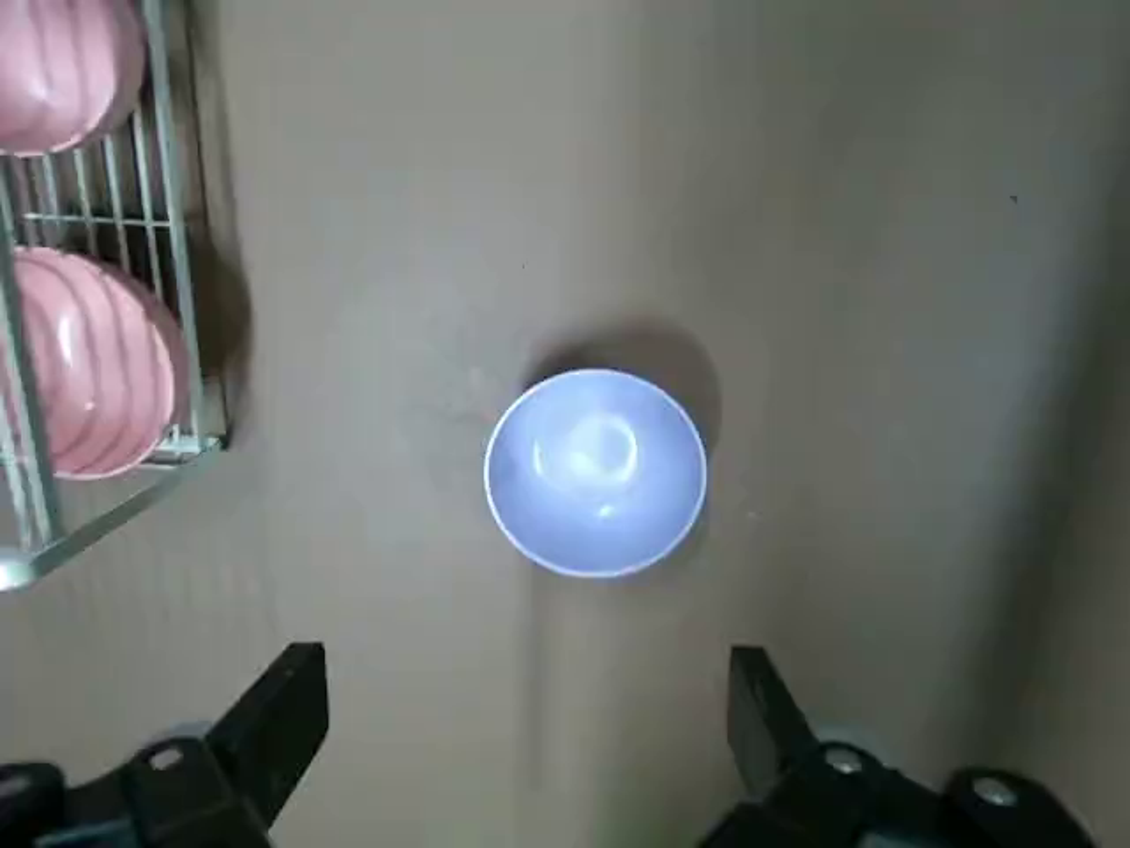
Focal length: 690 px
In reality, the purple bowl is 138 mm wide.
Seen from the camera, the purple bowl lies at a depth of 467 mm.
